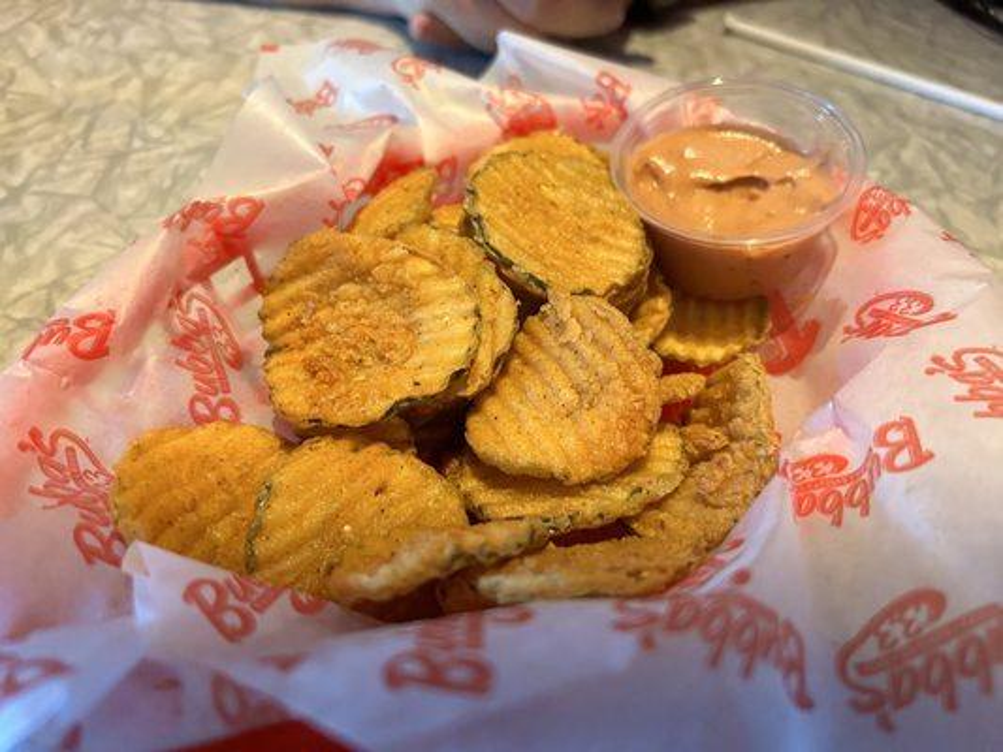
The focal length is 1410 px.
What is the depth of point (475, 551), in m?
0.259
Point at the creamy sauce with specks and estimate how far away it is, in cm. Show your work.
Location: (727, 181)
Edge pixels: (629, 173), (836, 192)
Apparent size = √((836 − 629)² + (192 − 173)²) = 208 px
Actual size ≈ 5.2 cm
Depth = focal length × actual size ÷ apparent size = 1410 × 5.2 ÷ 208 = 35.2 cm
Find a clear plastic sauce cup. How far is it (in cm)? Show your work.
Location: (749, 250)
Edge pixels: (731, 81), (766, 294)
Apparent size = √((766 − 731)² + (294 − 81)²) = 216 px
Actual size ≈ 5.4 cm
Depth = focal length × actual size ÷ apparent size = 1410 × 5.4 ÷ 216 = 35.3 cm
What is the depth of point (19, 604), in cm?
27.4
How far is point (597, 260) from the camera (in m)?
0.329
